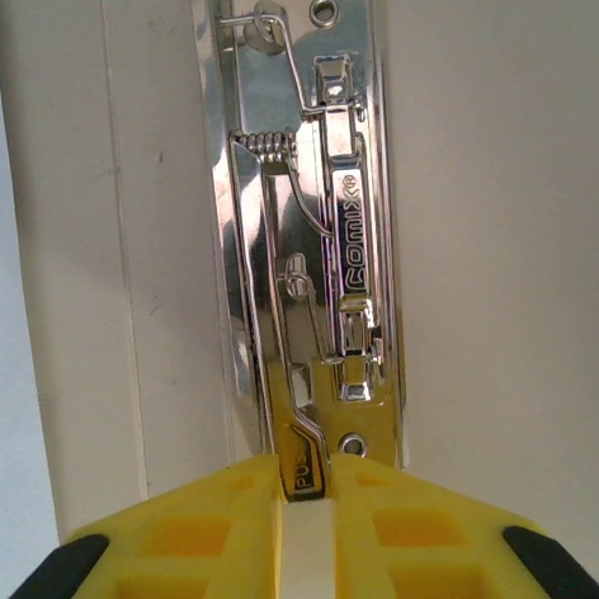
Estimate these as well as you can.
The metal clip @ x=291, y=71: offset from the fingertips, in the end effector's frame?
left: 0.003 metres, up: 0.069 metres and forward: 0.040 metres
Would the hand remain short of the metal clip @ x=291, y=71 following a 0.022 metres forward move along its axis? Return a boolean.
true
